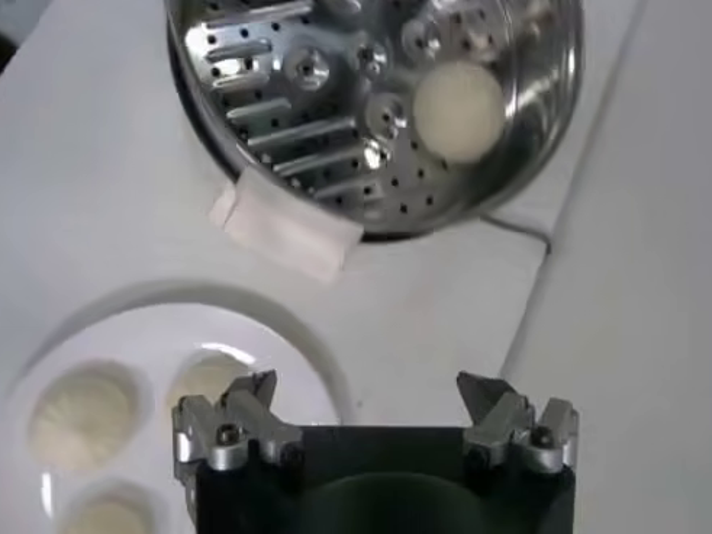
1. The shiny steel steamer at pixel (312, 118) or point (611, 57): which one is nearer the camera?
Pretty sure it's the shiny steel steamer at pixel (312, 118).
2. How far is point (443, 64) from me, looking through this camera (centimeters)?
It's about 38.7 centimeters away.
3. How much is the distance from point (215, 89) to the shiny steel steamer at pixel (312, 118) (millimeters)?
Around 74 millimeters, point to point.
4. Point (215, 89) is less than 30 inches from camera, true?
Yes.
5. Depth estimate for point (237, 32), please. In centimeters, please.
About 35.2 centimeters from the camera.
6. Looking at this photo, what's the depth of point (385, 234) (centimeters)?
Roughly 36.3 centimeters.
